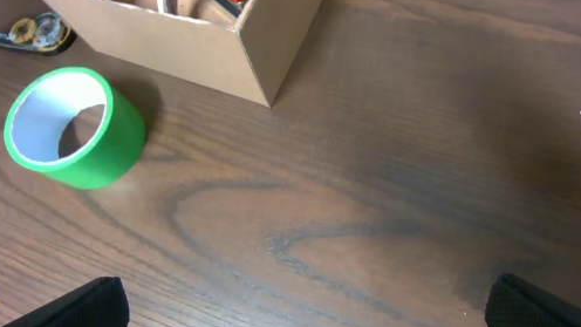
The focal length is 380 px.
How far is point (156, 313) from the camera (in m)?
0.278
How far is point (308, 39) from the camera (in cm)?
34.3
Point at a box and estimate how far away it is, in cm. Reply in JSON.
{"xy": [231, 56], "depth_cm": 26.0}
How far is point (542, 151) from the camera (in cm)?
28.4
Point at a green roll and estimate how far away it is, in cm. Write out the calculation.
Location: (72, 89)
Edge pixels: (26, 89), (121, 176)
Apparent span = sqrt((121 - 26)^2 + (176 - 89)^2) = 129 px
Real span ≈ 9.8 cm
Distance from the camera = focal length * real span / apparent span = 380 * 9.8 / 129 = 28.9 cm
